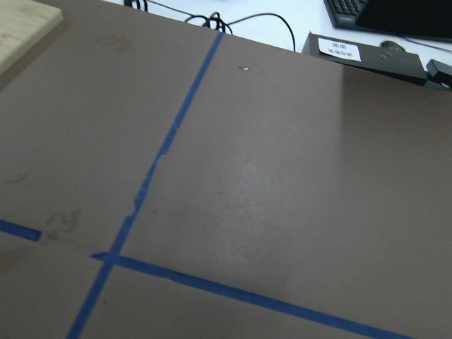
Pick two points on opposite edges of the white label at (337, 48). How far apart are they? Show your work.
Physical span ≈ 7.9 cm
Edges: (318, 45), (358, 53)
Span in the image = √((358 - 318)² + (53 - 45)²) = 41 px
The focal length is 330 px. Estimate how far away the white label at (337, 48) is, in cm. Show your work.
Distance from the camera = focal length · physical span / span in the image = 330 · 7.9 / 41 = 63.6 cm
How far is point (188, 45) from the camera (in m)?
0.507
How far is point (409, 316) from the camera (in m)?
0.319
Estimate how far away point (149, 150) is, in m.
0.385
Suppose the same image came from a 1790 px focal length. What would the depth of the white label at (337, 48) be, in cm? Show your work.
Distance from the camera = focal length · physical span / span in the image = 1790 · 7.9 / 41 = 344.9 cm
